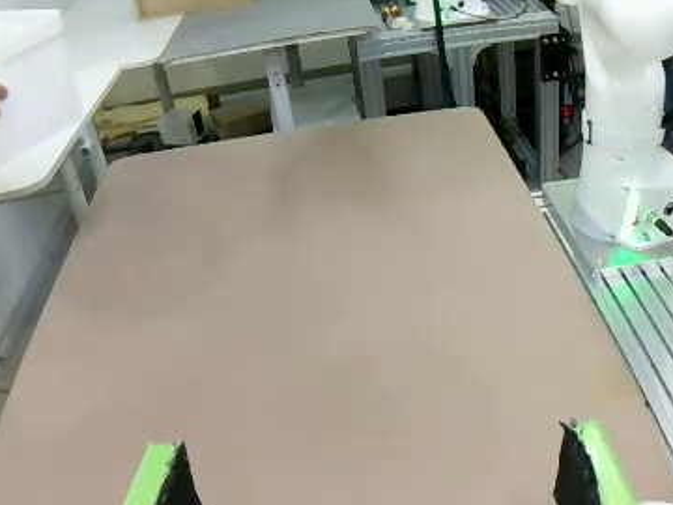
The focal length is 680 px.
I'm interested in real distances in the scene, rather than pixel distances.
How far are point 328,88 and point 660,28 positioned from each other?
68.40 inches

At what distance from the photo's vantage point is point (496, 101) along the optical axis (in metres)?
2.547

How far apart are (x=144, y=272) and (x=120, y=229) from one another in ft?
0.413

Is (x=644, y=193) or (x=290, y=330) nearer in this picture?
(x=290, y=330)

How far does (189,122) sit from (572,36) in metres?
1.352

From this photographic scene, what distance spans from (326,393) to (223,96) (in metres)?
2.361

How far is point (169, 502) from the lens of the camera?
0.386 ft

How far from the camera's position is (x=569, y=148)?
91.38 inches

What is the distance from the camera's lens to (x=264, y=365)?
0.636m

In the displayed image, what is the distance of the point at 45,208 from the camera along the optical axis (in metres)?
2.647

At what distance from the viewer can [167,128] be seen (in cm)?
224.9

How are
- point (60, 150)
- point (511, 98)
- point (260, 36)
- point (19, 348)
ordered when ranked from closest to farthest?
point (60, 150)
point (260, 36)
point (19, 348)
point (511, 98)

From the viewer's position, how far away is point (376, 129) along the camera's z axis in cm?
101.3

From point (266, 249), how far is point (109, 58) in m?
1.439

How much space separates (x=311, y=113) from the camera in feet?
7.217

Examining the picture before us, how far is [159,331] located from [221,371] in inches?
3.99

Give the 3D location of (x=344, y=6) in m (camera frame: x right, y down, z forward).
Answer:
(0.027, -0.755, 1.991)

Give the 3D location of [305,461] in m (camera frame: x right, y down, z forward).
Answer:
(-0.025, 0.171, 0.537)

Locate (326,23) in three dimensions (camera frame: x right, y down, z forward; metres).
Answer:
(-0.029, -0.663, 1.888)

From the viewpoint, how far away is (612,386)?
551 millimetres

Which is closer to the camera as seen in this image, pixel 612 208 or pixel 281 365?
pixel 281 365

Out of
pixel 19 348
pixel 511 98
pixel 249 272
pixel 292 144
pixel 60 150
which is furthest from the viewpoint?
pixel 511 98

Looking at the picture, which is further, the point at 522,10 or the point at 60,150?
the point at 522,10
